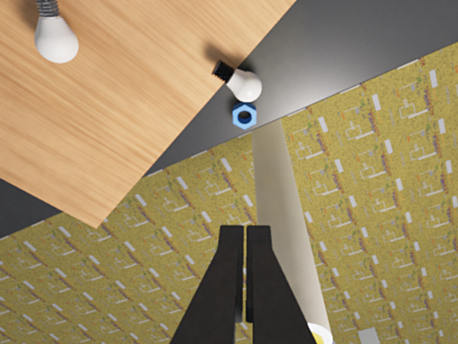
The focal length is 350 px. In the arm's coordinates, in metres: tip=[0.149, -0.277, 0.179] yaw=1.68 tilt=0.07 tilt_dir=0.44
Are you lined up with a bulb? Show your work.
Bulb: at (238, 81)
Going straight down, the gripper lands at: (242, 83)
Gap right in the image ≈ -0.003 m
Gap up in the image ≈ 0.001 m
Image right, in the arm's axes = (cos(yaw), sin(yaw)) = (cos(1.68), sin(1.68)) = (-0.109, 0.994)
Image up, in the arm's axes = (-sin(yaw), cos(yaw)) = (-0.994, -0.109)
Move = gap right × image right + gap up × image up = -0.003 × (-0.109, 0.994) + 0.001 × (-0.994, -0.109) = (-0.001, -0.003) m
Target = tip + move = (0.149, -0.277) + (-0.001, -0.003) = (0.148, -0.280) m
Length of the move = √((-0.001)² + (-0.003)²) = 0.003 m
Lined up (within 0.02 m)? 0.003 < 0.02, so yes
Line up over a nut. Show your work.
Nut: at (245, 121)
Going straight down, the gripper lands at: (242, 83)
Gap right in the image ≈ 0.004 m
Gap up in the image ≈ -0.040 m
Image right, in the arm's axes = (cos(yaw), sin(yaw)) = (cos(1.68), sin(1.68)) = (-0.109, 0.994)
Image up, in the arm's axes = (-sin(yaw), cos(yaw)) = (-0.994, -0.109)
Move = gap right × image right + gap up × image up = 0.004 × (-0.109, 0.994) + (-0.040) × (-0.994, -0.109) = (0.039, 0.008) m
Target = tip + move = (0.149, -0.277) + (0.039, 0.008) = (0.188, -0.269) m
Length of the move = √(0.039² + 0.008²) = 0.040 m
Lined up already (within 0.02 m)? 0.040 ≥ 0.02, so no
